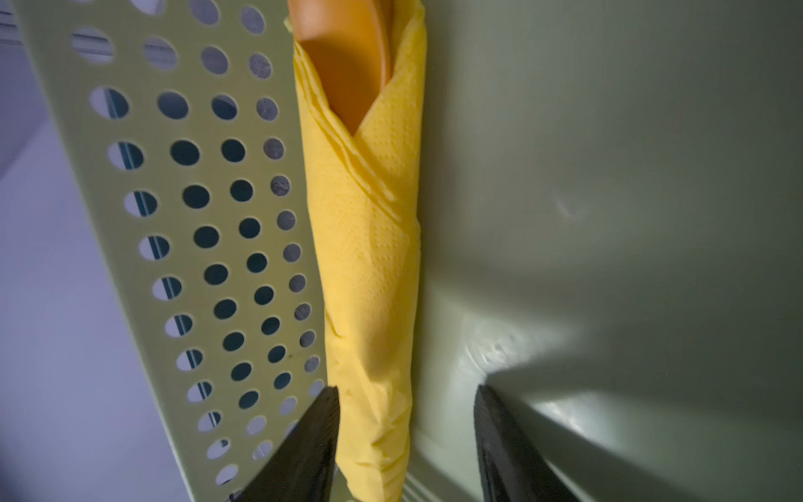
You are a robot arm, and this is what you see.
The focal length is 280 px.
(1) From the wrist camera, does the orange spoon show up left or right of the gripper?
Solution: left
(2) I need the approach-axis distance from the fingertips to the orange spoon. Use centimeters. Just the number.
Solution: 2.8
